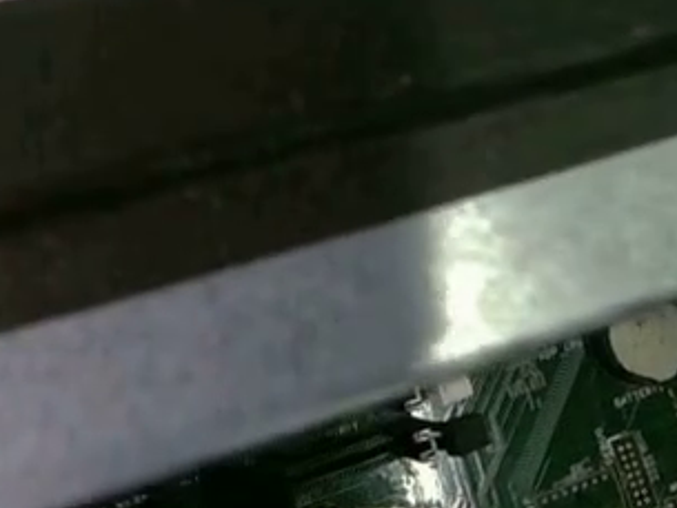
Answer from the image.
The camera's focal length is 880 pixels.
I need the actual distance from the spot at pixel (660,469) to the spot at pixel (635,347), not the on-screen one. [cm] No need to be exact.
Answer: 3 centimetres
The spot at pixel (347,378) nearer to the lens than the spot at pixel (582,404)? Return a boolean.
Answer: true
What depth would a depth sensor at the camera report for the spot at pixel (635,347) (cm)? No need to be exact.
Answer: 21 centimetres
Could you estimate how far the spot at pixel (660,469) is from the camera (cm)? No need to be exact.
Answer: 21 centimetres
Depth estimate for the spot at pixel (562,484), please. [cm] No need to be exact.
Answer: 20 centimetres
At what distance from the camera does the spot at pixel (61,125) appear (cm)? No need to be exact.
Answer: 3 centimetres
I'd like the distance from the camera to the spot at pixel (569,327). [cm] No need to be exact.
Answer: 4 centimetres
For the log: distance between the spot at pixel (582,404) and the spot at pixel (61,125) (cm)? No need to be exact.
Answer: 19 centimetres
